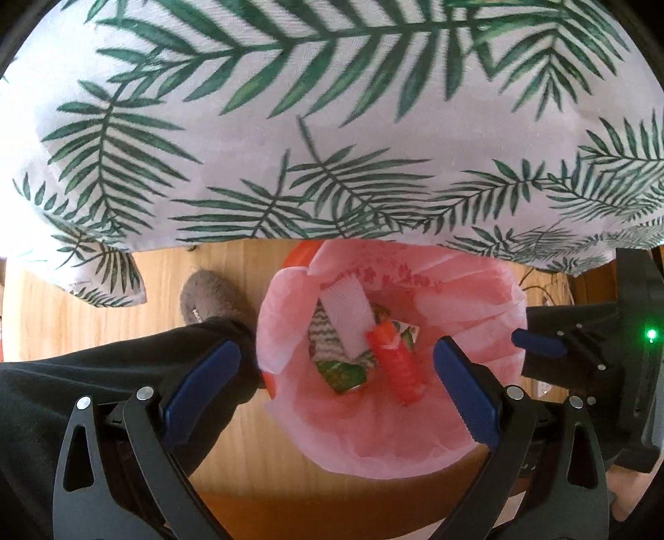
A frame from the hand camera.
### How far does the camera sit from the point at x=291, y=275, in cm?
24.3 centimetres.

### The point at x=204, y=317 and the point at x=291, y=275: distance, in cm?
29.9 centimetres.

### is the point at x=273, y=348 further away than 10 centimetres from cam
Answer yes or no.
Yes.

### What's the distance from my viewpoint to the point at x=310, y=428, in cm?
21.0 centimetres.

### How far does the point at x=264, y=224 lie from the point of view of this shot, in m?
0.165 metres.

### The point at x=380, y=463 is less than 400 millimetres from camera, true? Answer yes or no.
Yes.

